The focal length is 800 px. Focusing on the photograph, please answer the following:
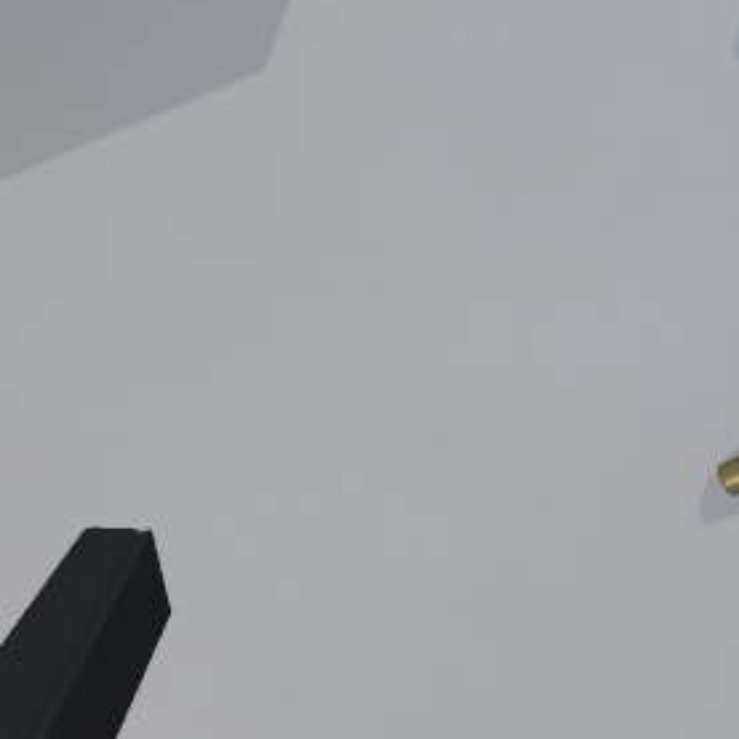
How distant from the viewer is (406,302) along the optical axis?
0.24 metres

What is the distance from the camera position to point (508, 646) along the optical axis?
0.25 m

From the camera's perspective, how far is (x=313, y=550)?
278mm

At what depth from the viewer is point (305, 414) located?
0.875 ft

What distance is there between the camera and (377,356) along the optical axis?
25.0 centimetres

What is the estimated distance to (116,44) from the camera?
0.27 m

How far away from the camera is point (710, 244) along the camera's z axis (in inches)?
7.82

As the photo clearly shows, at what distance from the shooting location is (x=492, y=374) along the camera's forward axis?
0.23m

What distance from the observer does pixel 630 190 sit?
205 millimetres
